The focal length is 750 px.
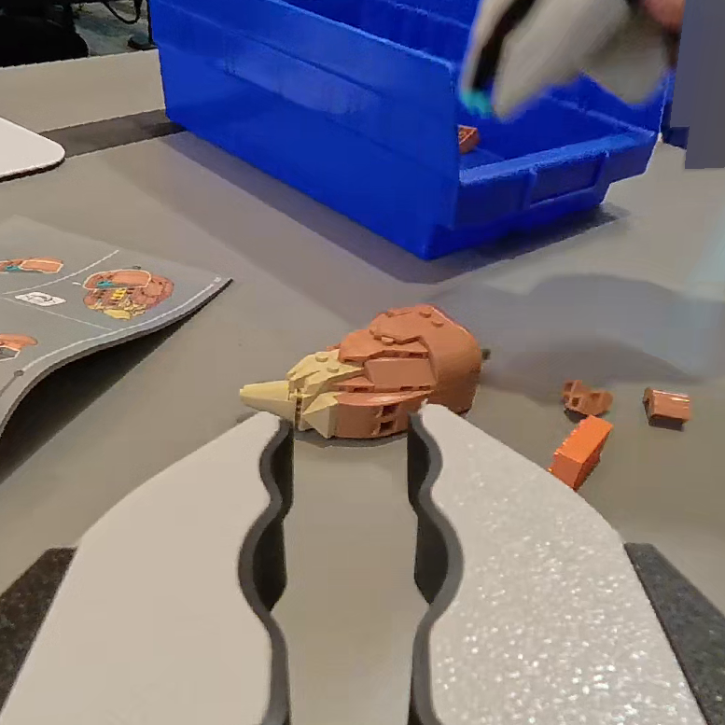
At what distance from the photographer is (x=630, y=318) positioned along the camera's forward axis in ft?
1.34

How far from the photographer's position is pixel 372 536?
0.25 meters

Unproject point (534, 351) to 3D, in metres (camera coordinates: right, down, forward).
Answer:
(0.083, -0.002, 0.367)

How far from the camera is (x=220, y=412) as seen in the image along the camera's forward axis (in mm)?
296

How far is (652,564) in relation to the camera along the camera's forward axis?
8.9 centimetres

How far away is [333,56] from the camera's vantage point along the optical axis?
425mm

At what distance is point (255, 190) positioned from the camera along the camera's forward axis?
49.3 centimetres

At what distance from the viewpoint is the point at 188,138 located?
0.56 metres

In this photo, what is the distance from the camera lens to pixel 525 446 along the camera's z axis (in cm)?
30.1

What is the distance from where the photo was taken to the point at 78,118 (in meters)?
0.56

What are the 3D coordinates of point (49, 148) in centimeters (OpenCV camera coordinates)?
(-19.5, -12.8, 49.5)

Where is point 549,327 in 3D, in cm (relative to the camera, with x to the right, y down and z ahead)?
(9.5, -1.4, 38.8)
